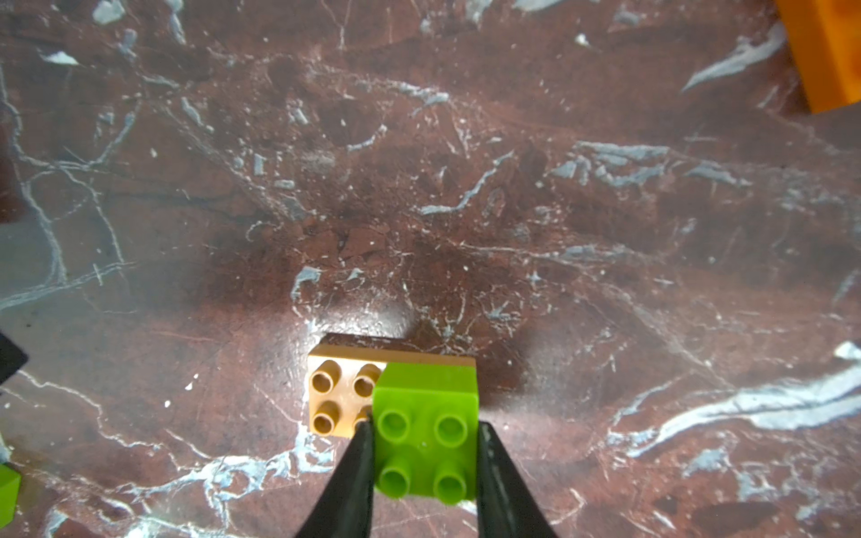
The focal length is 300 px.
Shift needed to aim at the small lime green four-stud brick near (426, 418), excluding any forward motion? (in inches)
Translate 0.0 inches to the right and 0.4 inches up.
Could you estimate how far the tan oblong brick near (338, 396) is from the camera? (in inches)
4.5 inches.
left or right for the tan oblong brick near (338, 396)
It's left for the tan oblong brick near (338, 396).
